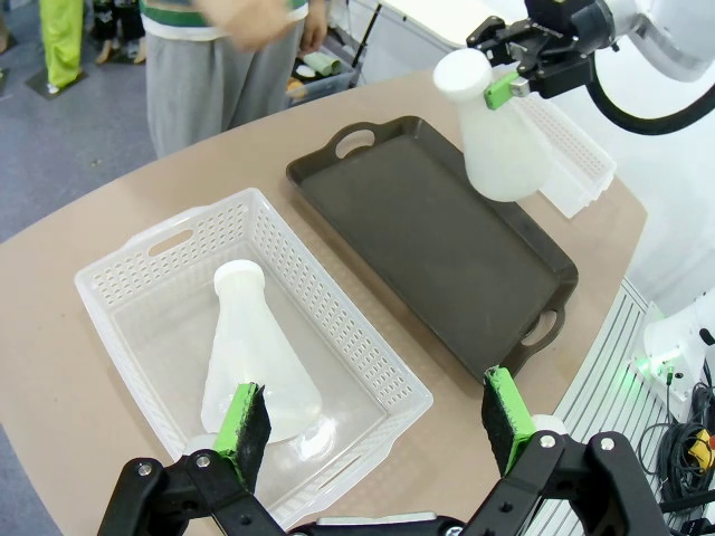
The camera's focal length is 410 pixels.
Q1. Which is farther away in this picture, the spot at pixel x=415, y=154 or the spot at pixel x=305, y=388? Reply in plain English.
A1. The spot at pixel x=415, y=154.

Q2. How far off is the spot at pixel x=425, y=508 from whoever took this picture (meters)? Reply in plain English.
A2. Somewhere near 0.365 meters.

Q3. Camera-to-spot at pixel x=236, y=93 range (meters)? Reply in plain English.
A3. 0.823 meters or so.

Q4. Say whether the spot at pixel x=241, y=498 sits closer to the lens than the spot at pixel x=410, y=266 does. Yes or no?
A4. yes

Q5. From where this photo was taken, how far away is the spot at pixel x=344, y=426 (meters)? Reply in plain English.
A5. Looks like 0.391 meters.

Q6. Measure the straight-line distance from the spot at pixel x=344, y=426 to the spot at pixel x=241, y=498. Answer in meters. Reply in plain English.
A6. approx 0.328 meters

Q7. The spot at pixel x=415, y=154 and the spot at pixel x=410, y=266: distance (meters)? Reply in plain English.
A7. Just about 0.216 meters.

